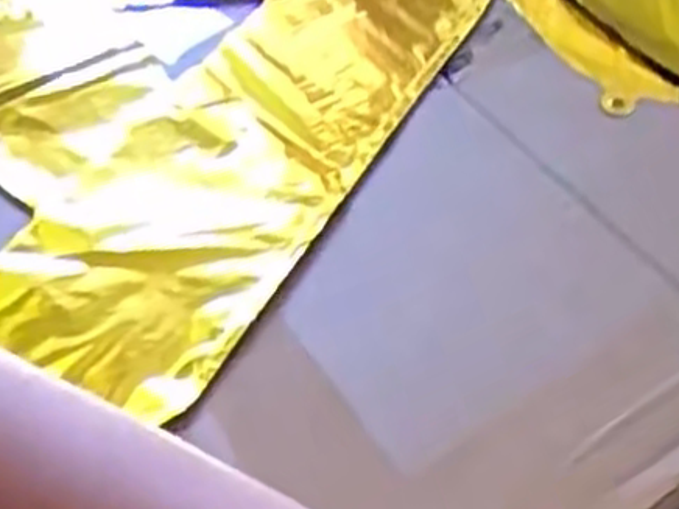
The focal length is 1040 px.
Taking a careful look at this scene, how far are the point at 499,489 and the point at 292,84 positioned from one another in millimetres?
213

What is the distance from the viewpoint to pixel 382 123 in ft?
1.507

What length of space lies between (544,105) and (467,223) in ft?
0.278

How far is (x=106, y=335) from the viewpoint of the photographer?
0.393 metres

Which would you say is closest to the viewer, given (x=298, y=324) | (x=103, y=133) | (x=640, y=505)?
(x=640, y=505)

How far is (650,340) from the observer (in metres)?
0.378

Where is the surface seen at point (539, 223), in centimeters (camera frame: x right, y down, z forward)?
(8.0, -1.2, 41.4)

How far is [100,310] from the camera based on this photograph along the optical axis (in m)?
0.404

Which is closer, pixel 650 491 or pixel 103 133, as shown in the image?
pixel 650 491

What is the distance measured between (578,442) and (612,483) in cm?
1.8

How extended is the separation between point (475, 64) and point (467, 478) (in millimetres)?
214

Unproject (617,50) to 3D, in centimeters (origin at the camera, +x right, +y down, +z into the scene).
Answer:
(13.3, -9.8, 49.2)

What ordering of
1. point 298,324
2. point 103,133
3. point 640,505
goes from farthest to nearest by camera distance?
point 103,133 → point 298,324 → point 640,505

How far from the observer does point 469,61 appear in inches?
19.23

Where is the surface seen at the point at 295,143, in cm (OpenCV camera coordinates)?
(-1.9, -4.8, 44.8)

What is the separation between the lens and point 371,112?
0.467 metres

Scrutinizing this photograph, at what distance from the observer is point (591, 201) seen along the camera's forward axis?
1.406 ft

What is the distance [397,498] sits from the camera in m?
0.351

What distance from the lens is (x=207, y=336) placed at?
15.22 inches

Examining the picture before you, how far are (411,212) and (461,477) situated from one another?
0.370 ft
